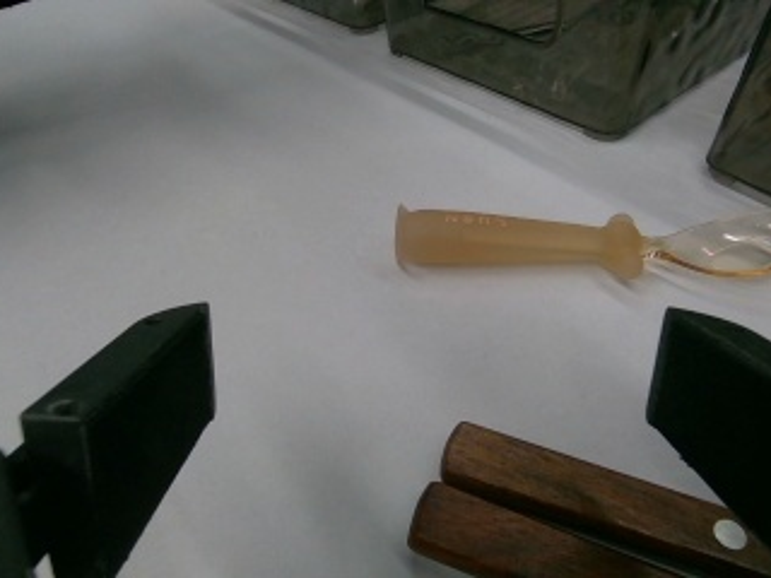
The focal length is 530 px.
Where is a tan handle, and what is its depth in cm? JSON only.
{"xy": [444, 237], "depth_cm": 17.2}
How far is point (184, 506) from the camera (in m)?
0.136
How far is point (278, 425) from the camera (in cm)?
14.9
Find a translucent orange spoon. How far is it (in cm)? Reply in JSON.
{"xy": [748, 246], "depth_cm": 16.7}
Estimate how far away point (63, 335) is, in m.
0.183
